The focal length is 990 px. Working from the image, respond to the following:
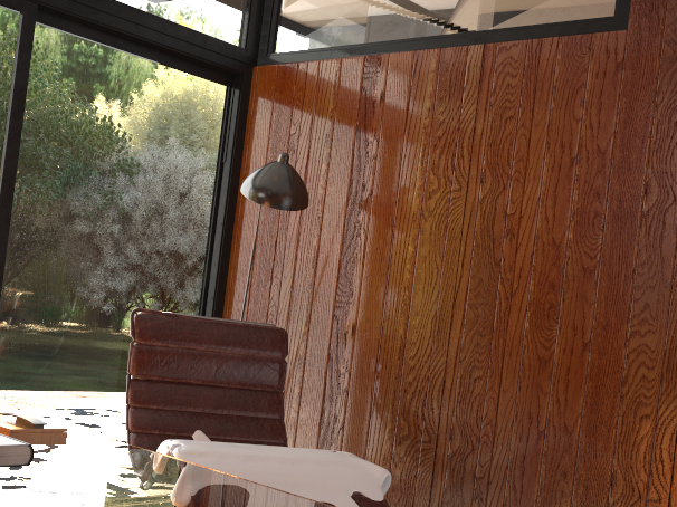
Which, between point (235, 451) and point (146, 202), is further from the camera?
point (146, 202)

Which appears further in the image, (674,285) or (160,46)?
(160,46)

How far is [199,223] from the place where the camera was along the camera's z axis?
423 cm

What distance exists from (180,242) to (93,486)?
8.47 feet

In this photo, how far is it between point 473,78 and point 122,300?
5.28 feet

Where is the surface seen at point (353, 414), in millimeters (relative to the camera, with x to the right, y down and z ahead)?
(57, 614, 3759)

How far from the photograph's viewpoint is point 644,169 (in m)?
3.15

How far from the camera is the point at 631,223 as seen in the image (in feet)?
10.3

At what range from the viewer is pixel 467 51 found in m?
3.63

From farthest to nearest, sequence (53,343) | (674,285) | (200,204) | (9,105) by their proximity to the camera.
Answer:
(200,204) → (53,343) → (9,105) → (674,285)

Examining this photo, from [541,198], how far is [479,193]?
241mm

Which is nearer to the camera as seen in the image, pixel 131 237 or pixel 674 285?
pixel 674 285

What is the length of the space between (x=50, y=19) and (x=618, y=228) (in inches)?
83.8

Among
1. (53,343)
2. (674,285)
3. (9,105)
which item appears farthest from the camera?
(53,343)

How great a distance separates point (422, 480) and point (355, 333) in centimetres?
62

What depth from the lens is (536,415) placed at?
3.28m

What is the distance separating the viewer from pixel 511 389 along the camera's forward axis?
132 inches

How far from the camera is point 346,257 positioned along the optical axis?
3.87m

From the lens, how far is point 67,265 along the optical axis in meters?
3.72

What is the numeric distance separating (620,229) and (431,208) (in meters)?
0.73

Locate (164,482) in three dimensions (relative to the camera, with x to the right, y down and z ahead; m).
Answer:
(-0.31, 0.40, 1.72)

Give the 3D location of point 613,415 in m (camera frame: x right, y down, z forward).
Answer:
(0.85, 0.51, 3.11)

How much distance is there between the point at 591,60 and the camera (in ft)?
10.9
